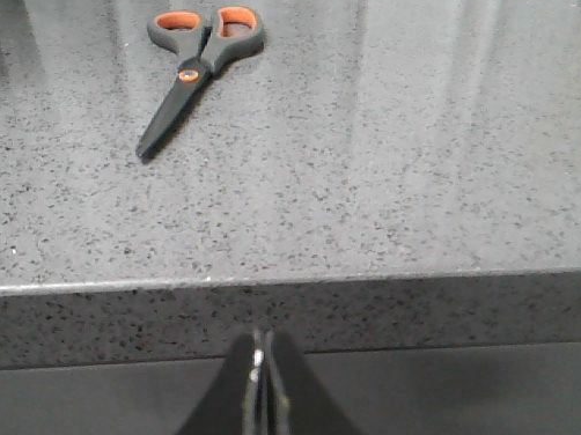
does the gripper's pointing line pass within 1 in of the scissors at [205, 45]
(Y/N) N
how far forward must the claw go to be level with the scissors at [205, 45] 266 mm
